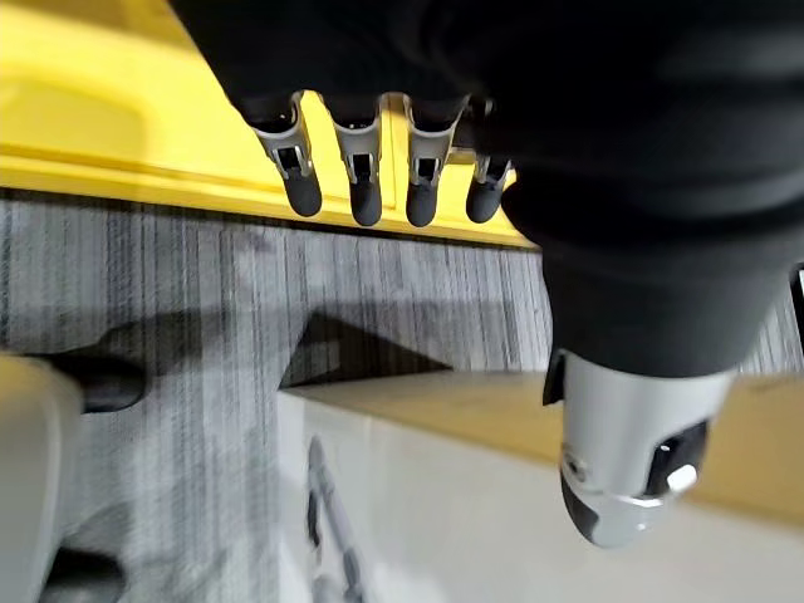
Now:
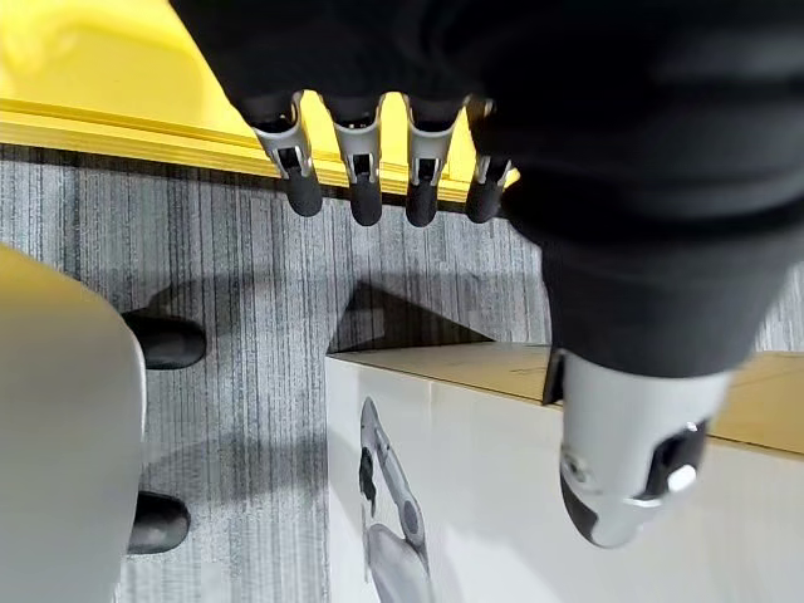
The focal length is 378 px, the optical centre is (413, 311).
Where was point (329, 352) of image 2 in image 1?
[282, 386]
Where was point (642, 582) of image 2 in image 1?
out of view
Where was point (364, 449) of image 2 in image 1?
[311, 492]
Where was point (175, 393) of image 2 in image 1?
[110, 438]
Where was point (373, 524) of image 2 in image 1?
[319, 575]
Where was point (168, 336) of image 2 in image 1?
[103, 376]
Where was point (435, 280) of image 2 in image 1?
[392, 309]
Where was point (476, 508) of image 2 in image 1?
[418, 551]
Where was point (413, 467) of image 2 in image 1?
[360, 509]
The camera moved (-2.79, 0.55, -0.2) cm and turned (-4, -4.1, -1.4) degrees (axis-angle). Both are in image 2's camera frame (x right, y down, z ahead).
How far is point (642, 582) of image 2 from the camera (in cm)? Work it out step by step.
Same point in image 1: out of view, so can't triangulate
Depth ~ 17.9 cm
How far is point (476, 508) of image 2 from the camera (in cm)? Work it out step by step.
Same point in image 1: (418, 551)
Lens distortion: small
With the camera's turn undone = (418, 551) rotated by (4, 4.1, 1.4) degrees = (439, 516)
Parallax in x = 439 - 476 = -37 px
Pixels from centre = 439 - 413 = 26 px
Depth = (focal length * move right - pixels from centre * move ahead) / parallax = (378 * (-2.79) - 26 * (-0.2)) / (-37) = (-1054.62 - (-5.2)) / (-37) = -1049.42 / (-37) = 28.4 cm
